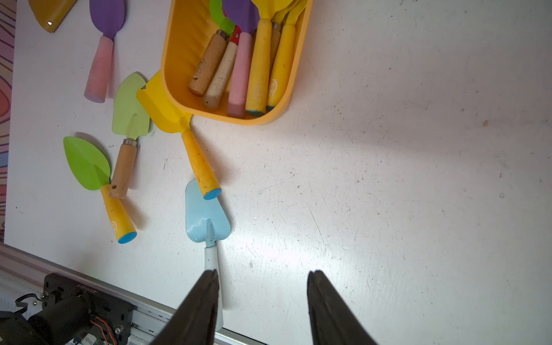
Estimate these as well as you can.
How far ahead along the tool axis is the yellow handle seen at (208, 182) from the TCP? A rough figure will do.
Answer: Around 6 in
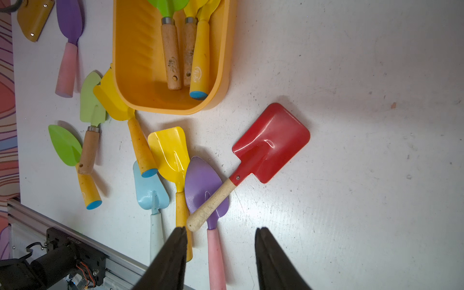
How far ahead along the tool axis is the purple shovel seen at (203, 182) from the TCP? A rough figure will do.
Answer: Around 6 in
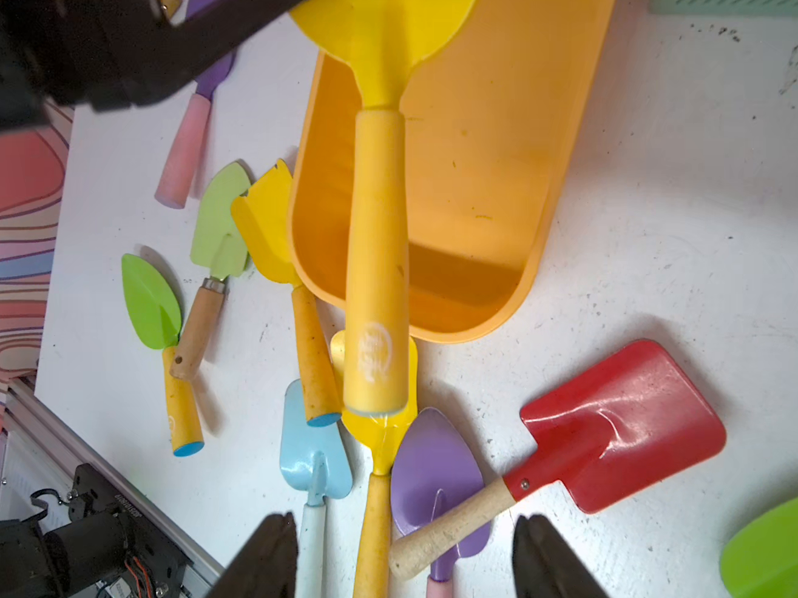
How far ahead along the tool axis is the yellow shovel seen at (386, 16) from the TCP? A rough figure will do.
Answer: Around 4 in
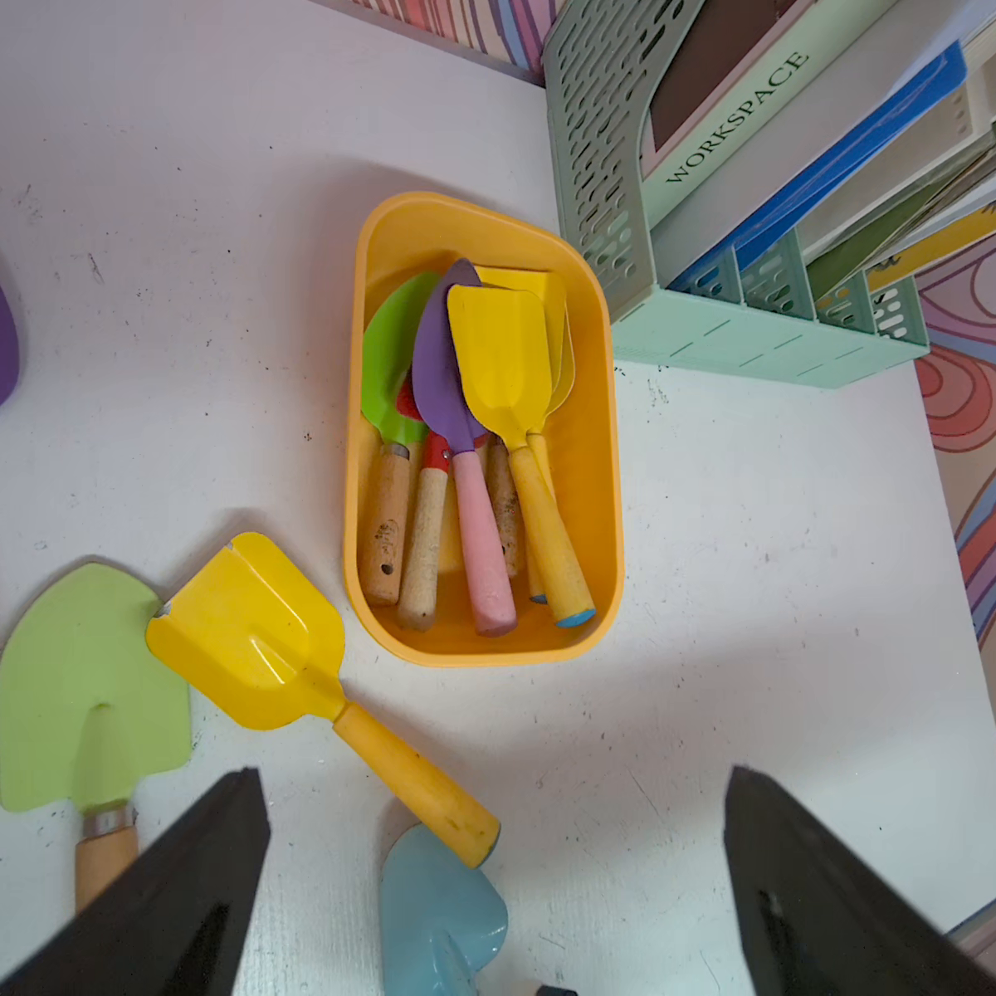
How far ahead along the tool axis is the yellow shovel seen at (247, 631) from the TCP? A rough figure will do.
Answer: Around 6 in
